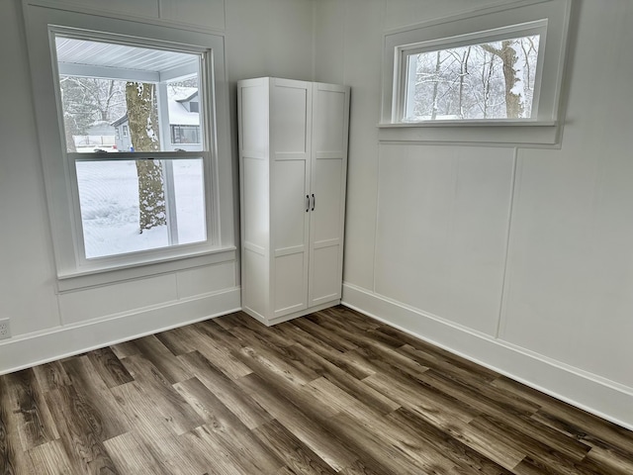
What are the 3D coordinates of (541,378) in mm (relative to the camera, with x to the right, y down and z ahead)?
(1394, 873, 2615)

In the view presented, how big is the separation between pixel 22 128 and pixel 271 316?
2098 millimetres

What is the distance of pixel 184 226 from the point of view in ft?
11.0

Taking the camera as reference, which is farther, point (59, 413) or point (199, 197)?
point (199, 197)

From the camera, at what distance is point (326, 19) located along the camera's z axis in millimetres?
3604

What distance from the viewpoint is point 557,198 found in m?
2.43

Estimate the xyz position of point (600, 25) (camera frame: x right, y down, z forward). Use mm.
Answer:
(1453, -1084, 2158)

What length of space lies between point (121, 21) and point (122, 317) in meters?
2.03

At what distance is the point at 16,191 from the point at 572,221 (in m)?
3.28

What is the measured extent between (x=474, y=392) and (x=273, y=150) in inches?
83.7

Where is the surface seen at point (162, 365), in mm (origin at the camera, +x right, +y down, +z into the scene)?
(-1028, 856, 2822)

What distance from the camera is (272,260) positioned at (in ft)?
10.9

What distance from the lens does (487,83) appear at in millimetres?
2727

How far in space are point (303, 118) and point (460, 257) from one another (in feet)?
5.17

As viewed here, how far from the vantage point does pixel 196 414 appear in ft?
7.68

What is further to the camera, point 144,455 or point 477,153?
point 477,153

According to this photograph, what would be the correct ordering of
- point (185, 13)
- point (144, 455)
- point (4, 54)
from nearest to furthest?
point (144, 455), point (4, 54), point (185, 13)

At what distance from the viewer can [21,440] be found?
2.11 meters

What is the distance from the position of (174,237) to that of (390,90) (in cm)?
202

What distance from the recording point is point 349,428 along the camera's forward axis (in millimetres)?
2250

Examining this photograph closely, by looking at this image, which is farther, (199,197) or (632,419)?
(199,197)

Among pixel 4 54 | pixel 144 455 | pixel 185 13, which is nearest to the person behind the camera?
pixel 144 455

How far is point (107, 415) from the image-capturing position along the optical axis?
2.31 m
